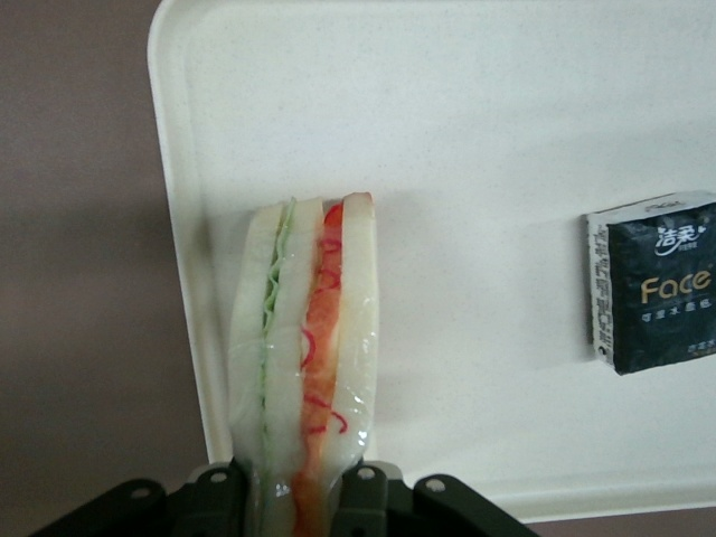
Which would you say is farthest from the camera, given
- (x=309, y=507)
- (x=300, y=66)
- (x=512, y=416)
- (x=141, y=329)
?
(x=512, y=416)

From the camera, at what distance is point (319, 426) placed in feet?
0.397

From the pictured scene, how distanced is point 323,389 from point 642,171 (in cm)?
18.4

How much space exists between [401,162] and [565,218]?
85 millimetres

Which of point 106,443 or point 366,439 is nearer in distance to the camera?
point 366,439

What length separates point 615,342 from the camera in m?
0.205

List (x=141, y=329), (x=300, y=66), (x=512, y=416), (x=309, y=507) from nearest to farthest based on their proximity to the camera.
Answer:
(x=309, y=507)
(x=300, y=66)
(x=141, y=329)
(x=512, y=416)

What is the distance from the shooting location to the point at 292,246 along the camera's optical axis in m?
0.149

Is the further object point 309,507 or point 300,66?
point 300,66

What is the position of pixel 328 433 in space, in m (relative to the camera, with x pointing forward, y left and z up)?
(0.120, 0.009, -0.044)

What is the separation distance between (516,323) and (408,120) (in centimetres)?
11.3

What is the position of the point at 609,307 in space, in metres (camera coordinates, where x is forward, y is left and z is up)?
(0.205, -0.118, -0.016)

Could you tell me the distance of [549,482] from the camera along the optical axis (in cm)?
24.7

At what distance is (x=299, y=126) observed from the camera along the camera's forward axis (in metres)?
0.188

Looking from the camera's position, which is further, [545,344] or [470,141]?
[545,344]

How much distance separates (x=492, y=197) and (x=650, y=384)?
0.140 meters

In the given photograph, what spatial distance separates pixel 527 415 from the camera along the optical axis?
0.234 m

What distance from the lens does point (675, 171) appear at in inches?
8.09

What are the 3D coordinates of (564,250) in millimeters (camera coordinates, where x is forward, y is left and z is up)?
(212, -100, 12)

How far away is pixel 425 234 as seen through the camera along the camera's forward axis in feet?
0.671

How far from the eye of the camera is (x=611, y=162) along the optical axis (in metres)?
0.202

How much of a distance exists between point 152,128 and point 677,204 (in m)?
0.235

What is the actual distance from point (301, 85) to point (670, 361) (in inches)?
8.37
